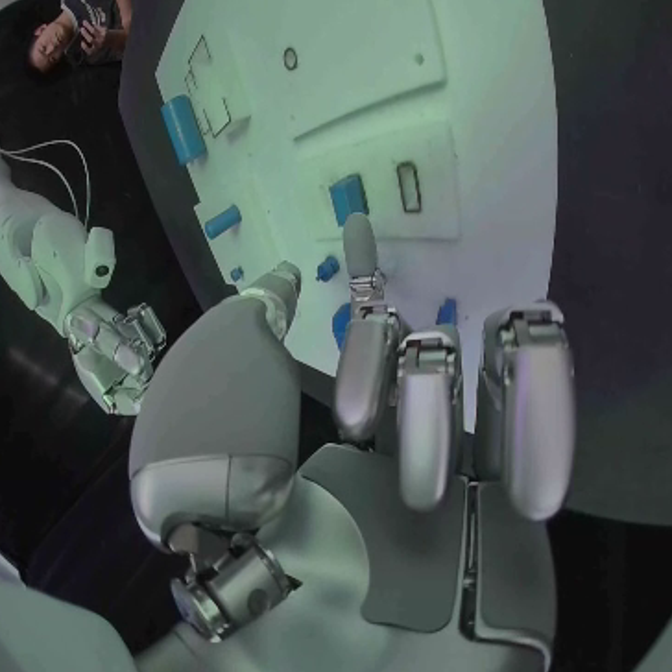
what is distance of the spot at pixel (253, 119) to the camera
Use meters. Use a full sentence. The spot at pixel (253, 119) lies at roughly 0.169m from the camera.
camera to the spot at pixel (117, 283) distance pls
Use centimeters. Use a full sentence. Seen from the camera, the spot at pixel (117, 283) lies at a depth of 72.3cm.
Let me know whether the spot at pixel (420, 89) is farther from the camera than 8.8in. No
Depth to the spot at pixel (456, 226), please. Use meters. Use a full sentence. The range from the camera to the spot at pixel (456, 226) is 0.130m.
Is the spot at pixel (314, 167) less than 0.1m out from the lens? No
